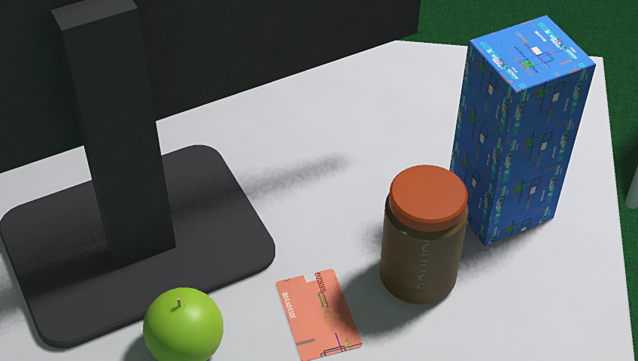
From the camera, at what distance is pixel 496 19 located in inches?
98.43

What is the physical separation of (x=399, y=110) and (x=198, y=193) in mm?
234

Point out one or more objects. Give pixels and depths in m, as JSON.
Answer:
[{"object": "box", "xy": [518, 125], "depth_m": 0.807}, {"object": "monitor", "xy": [113, 112], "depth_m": 0.757}]

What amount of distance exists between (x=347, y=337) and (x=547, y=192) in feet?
0.74

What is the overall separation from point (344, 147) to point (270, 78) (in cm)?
17.4

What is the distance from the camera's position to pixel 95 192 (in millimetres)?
835

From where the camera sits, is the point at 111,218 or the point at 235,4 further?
the point at 111,218

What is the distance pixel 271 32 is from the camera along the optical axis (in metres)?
0.81

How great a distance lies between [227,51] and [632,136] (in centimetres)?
161.6

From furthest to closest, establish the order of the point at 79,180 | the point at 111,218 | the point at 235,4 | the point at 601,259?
the point at 79,180 → the point at 601,259 → the point at 111,218 → the point at 235,4

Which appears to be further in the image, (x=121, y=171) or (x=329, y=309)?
(x=329, y=309)

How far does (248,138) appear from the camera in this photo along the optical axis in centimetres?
100.9

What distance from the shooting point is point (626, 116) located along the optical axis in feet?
7.45

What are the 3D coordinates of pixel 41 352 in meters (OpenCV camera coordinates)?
(-0.233, 0.144, 0.838)

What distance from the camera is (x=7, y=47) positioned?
0.71 meters

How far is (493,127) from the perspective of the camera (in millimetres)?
826

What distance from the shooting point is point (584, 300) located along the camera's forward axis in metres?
0.88

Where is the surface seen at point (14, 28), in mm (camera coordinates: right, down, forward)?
(-212, -106, 698)
